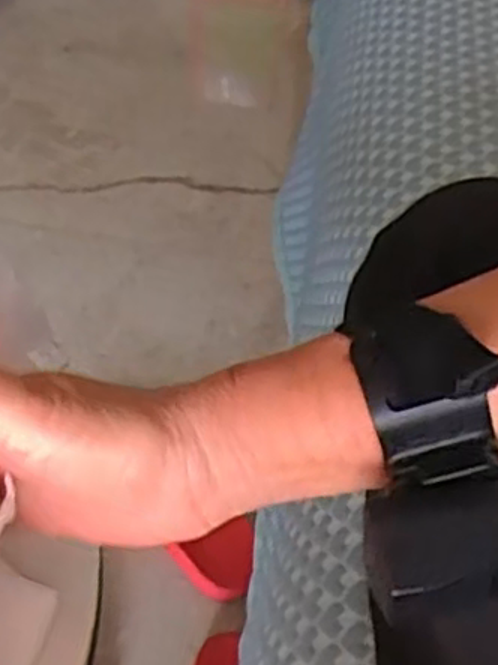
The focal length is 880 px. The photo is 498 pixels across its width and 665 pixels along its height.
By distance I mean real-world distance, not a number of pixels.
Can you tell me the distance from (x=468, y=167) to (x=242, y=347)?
0.465m

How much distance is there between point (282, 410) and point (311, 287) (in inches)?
15.56

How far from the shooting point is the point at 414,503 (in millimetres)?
272

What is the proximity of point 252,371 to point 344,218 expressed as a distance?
1.167ft

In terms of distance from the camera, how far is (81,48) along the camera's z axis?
143.4 cm

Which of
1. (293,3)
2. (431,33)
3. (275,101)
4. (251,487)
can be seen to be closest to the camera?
(251,487)

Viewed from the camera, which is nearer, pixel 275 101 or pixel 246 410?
pixel 246 410

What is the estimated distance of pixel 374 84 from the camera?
2.313 feet

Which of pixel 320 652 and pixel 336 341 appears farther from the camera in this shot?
pixel 320 652

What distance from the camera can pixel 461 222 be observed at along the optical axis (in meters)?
0.389

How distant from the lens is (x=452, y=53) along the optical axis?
2.274ft

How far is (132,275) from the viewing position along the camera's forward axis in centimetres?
108.7

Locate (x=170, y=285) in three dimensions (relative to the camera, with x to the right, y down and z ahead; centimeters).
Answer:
(-9.7, -5.7, 107.4)

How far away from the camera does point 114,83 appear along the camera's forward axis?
1.372 metres

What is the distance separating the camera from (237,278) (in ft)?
3.603

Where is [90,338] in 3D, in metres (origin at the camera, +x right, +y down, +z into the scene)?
(-0.179, 0.007, 0.981)

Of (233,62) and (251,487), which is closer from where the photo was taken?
(251,487)

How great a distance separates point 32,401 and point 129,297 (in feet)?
2.611

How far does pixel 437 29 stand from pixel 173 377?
0.443m

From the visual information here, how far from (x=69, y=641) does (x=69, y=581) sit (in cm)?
2.4

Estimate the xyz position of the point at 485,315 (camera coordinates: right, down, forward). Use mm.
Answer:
(75, -5, 289)

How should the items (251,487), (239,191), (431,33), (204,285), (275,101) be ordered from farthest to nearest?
(275,101), (239,191), (204,285), (431,33), (251,487)

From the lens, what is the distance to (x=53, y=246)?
112.6cm
